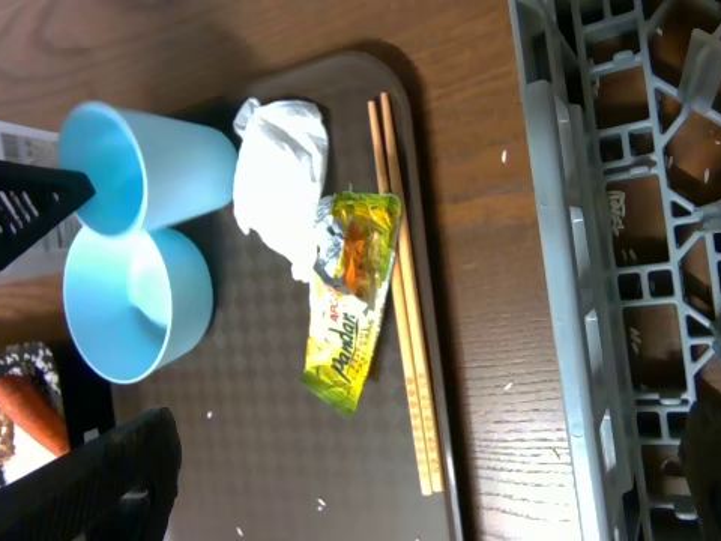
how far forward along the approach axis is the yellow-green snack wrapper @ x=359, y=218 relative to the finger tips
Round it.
7 in ahead.
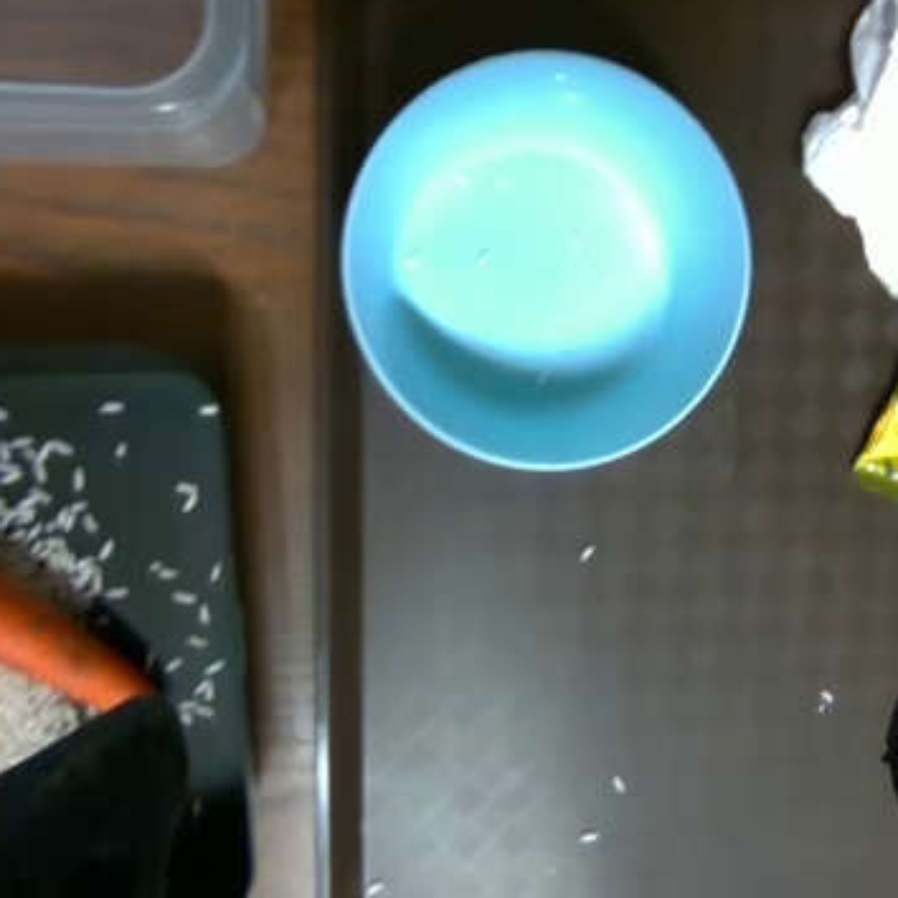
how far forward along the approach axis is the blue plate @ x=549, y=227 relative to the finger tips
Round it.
8 in ahead.
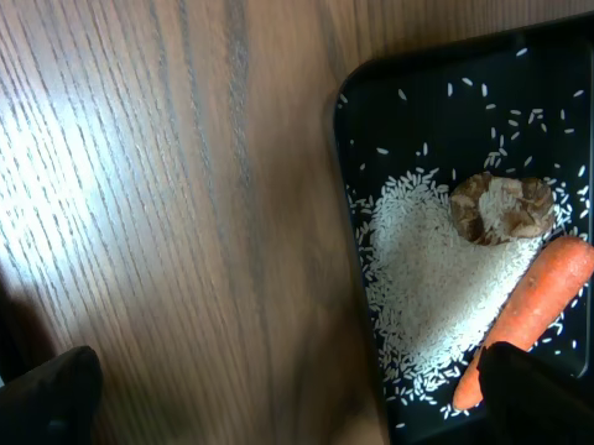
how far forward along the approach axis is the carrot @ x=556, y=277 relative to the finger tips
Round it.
5 in ahead.
